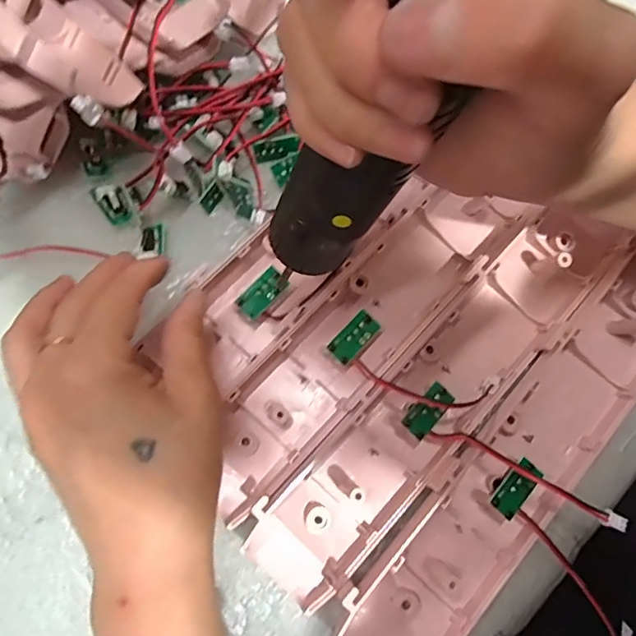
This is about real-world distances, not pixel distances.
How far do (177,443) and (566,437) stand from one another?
8.19 inches

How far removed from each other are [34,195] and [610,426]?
0.35m

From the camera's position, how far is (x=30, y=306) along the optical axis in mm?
237

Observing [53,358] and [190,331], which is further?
[190,331]

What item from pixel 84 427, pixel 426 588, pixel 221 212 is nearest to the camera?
pixel 84 427

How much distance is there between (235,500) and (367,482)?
0.227 ft

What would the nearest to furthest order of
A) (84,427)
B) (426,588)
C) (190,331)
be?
(84,427) < (190,331) < (426,588)

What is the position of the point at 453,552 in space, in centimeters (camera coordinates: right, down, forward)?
(6.8, 11.8, 26.5)

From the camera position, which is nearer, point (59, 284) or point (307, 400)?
point (59, 284)

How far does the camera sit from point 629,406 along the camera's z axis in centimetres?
27.6

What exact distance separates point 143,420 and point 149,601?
0.06 metres

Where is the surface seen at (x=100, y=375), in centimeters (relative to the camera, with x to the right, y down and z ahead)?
(-7.8, 2.0, 18.7)

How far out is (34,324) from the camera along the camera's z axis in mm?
229

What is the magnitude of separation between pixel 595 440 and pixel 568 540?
54 millimetres

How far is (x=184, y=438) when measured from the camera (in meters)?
0.20

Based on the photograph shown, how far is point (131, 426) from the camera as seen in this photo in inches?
7.38

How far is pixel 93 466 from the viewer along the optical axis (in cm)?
18.3

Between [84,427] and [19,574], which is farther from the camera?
[19,574]

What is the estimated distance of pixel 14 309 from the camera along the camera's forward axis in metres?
0.30

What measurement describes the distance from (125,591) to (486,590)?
0.17m

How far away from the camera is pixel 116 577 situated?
0.18 metres

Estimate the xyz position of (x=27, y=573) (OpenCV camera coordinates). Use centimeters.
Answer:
(-14.7, 12.9, 26.5)

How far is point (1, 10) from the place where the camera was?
0.20m
